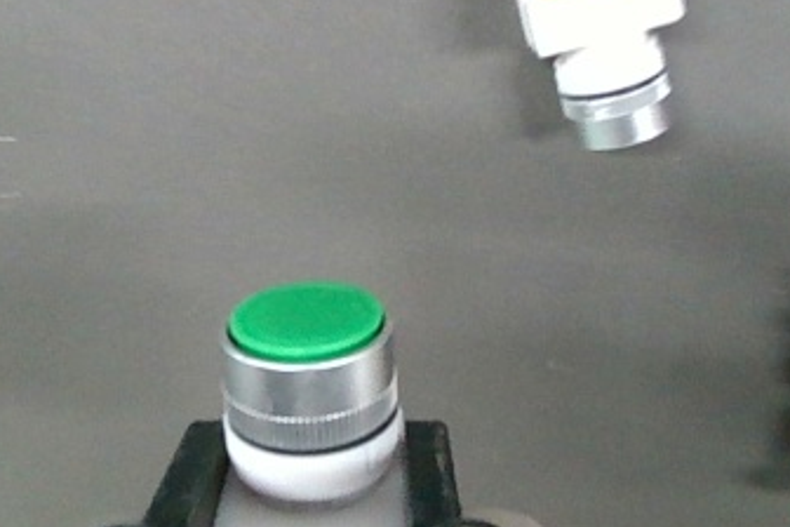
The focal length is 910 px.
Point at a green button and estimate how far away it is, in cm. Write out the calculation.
Position in the image: (304, 323)
Endpoints: (229, 323), (382, 323)
Size in pixels = 382 − 229 = 153 px
True size ≈ 2.4 cm
Depth = focal length × true size ÷ size in pixels = 910 × 2.4 ÷ 153 = 14.3 cm
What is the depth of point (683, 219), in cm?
26.9
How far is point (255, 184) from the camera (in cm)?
26.8
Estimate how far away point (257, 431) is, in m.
0.138
